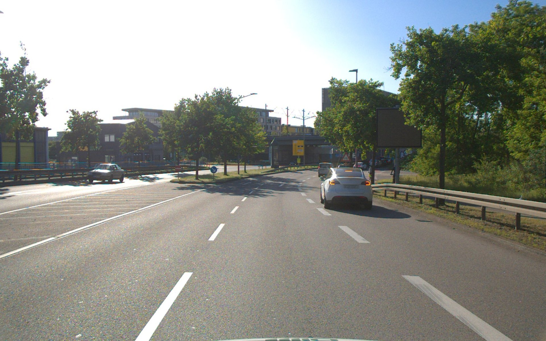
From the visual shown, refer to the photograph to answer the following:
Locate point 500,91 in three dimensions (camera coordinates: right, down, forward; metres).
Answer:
(8.03, -2.63, 16.56)

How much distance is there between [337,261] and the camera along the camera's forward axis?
7.88 m

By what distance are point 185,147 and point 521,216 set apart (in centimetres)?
3185

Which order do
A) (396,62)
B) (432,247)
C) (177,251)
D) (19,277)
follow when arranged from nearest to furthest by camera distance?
1. (19,277)
2. (177,251)
3. (432,247)
4. (396,62)

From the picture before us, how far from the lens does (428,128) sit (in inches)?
717

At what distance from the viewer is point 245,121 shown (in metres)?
52.1

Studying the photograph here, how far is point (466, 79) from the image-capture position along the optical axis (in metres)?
15.9

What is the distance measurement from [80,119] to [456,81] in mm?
36393

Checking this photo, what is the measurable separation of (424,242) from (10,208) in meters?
13.6

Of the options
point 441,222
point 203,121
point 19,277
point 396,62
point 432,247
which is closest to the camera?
point 19,277

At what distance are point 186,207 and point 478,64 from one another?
12131 millimetres

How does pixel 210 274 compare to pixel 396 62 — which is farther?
pixel 396 62

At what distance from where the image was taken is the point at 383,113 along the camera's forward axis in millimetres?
25688

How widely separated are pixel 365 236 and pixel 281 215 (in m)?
5.16

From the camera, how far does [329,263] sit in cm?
776

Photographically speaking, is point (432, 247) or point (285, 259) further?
point (432, 247)

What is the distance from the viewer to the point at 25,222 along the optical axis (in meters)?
12.2

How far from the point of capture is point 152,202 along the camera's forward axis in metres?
19.8

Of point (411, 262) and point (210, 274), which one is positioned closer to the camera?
point (210, 274)

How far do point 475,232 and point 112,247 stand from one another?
8.62 m

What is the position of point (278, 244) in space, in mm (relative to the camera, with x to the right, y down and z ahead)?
(30, 1527, 9631)

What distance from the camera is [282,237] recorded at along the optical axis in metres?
10.7

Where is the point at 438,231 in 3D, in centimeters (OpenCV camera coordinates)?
(427, 162, 1220)
